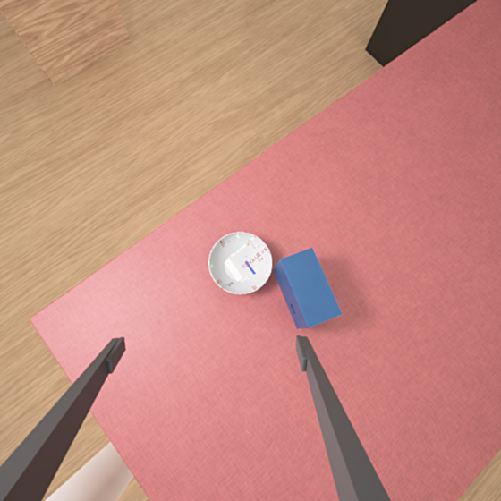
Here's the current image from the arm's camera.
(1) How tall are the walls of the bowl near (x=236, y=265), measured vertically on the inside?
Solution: 2.8 centimetres
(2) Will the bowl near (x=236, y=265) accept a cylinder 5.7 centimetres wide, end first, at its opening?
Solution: Yes
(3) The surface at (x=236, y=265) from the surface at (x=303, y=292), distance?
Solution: 12.8 centimetres
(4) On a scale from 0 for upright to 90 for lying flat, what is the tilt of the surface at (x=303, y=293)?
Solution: 90°
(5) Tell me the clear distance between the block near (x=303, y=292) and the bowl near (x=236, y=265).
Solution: 0.5 centimetres
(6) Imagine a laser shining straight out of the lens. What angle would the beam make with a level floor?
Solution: 75°
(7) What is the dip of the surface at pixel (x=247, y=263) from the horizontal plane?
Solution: 0°
